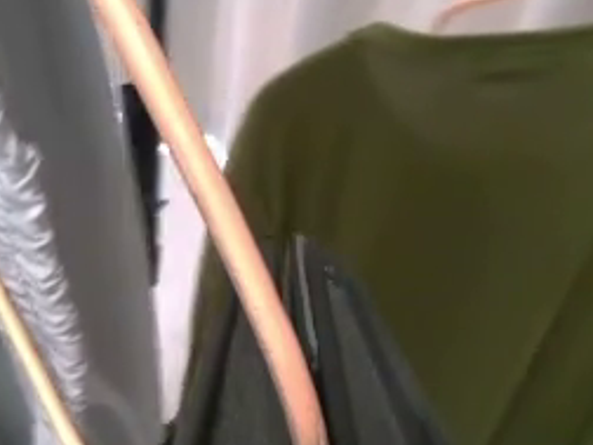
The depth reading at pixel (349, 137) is 46.4 cm.
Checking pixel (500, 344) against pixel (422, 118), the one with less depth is pixel (422, 118).
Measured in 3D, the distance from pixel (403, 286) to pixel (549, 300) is 10.6 cm.
